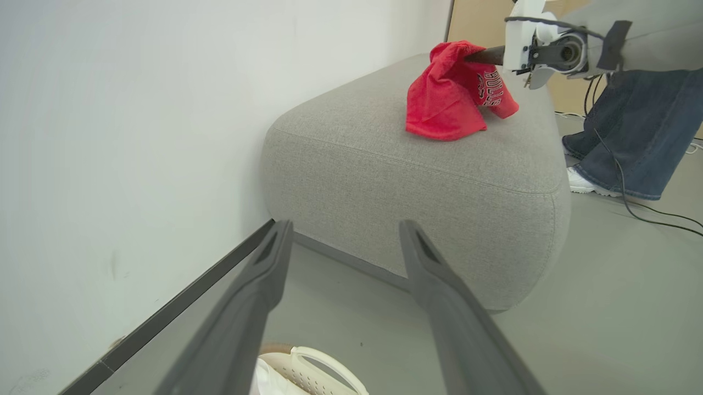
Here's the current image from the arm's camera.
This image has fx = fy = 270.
**Question:** Checking: how far is the grey seat near column 417, row 165 from my camera right now (centimeters)? Reply in plain English.
**Answer:** It's about 41.0 cm away.

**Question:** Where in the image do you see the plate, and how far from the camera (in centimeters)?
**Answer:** I don't see the plate anywhere in the frame.

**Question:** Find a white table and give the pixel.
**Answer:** This image doesn't seem to have a white table in it.

